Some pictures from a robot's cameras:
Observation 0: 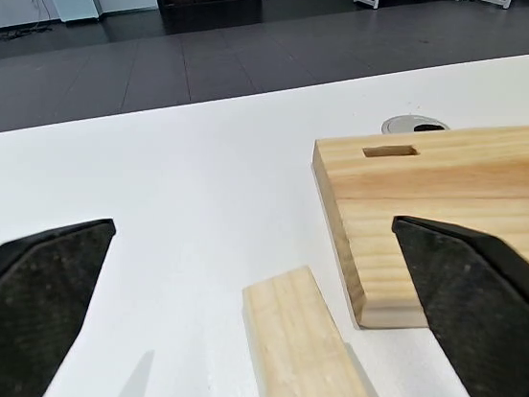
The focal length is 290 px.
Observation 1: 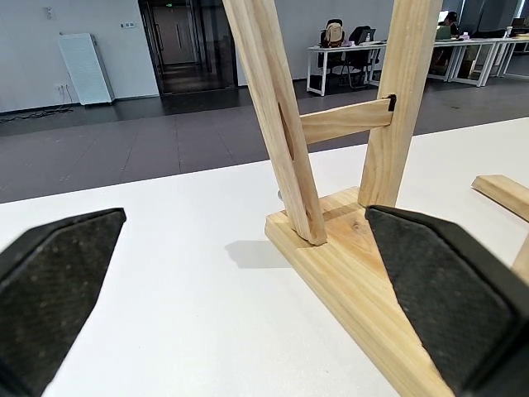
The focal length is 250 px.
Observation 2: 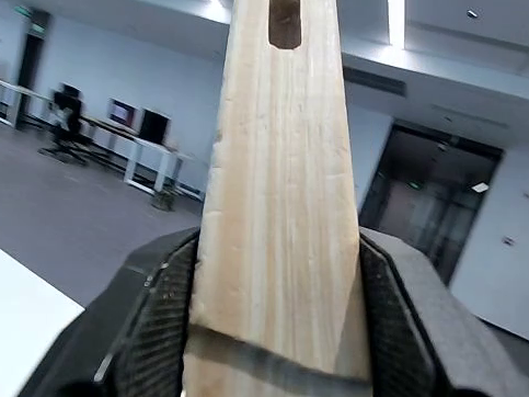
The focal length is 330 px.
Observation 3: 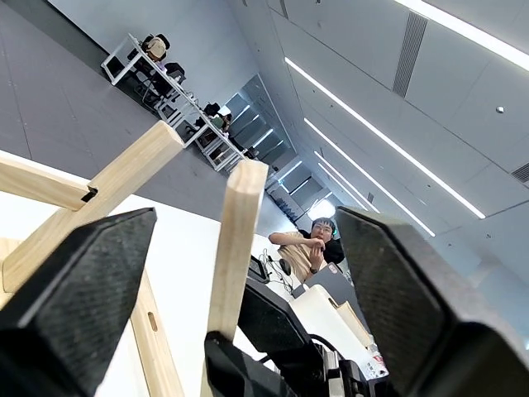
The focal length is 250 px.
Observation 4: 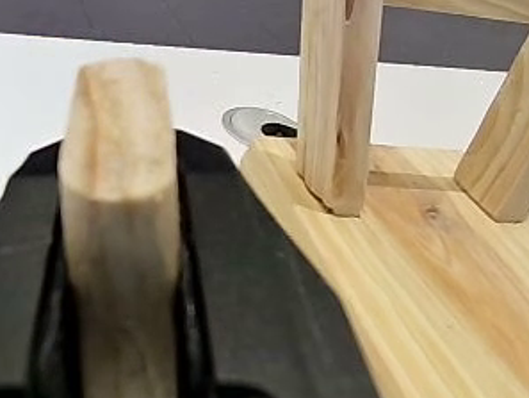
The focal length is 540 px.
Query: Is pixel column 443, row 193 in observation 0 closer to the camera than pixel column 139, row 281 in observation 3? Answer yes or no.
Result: no
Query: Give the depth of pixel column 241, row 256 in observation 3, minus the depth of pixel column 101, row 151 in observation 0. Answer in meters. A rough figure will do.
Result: -0.21 m
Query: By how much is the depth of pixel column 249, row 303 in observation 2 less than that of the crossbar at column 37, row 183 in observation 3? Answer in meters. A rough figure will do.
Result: 0.11 m
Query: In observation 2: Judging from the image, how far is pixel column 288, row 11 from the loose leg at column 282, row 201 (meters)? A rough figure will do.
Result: 0.07 m
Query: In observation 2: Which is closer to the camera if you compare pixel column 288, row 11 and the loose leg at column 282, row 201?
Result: the loose leg at column 282, row 201
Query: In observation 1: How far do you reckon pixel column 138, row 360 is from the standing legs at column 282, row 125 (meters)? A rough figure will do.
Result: 0.22 m
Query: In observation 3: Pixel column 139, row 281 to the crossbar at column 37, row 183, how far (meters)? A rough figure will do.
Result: 0.17 m
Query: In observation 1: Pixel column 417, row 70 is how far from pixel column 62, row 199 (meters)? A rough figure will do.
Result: 0.52 m
